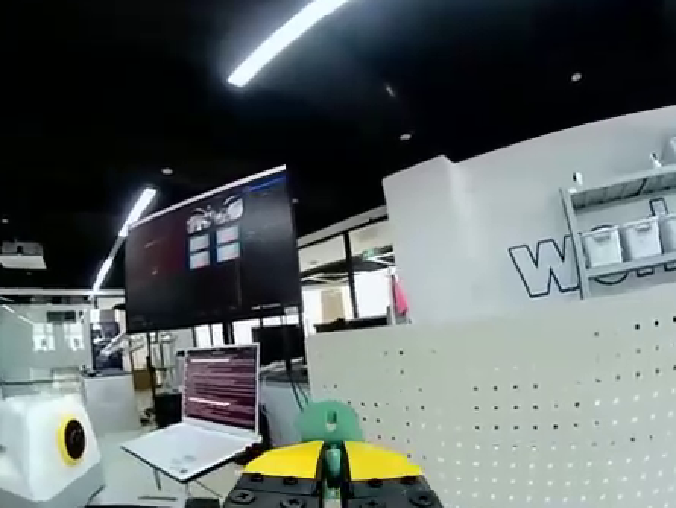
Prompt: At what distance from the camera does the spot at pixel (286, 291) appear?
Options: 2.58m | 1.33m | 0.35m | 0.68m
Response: 0.68m

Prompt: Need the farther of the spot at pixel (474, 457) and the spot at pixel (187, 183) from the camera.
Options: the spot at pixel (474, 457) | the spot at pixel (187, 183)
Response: the spot at pixel (187, 183)

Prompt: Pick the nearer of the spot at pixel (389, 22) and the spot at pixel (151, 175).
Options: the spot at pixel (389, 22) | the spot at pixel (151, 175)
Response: the spot at pixel (389, 22)

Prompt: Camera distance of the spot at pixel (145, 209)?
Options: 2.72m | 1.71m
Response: 2.72m

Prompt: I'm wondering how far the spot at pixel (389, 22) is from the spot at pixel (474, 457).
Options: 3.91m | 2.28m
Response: 2.28m

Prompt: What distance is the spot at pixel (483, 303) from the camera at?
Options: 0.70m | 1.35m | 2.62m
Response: 2.62m

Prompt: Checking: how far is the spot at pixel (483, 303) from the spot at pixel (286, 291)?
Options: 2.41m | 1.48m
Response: 2.41m

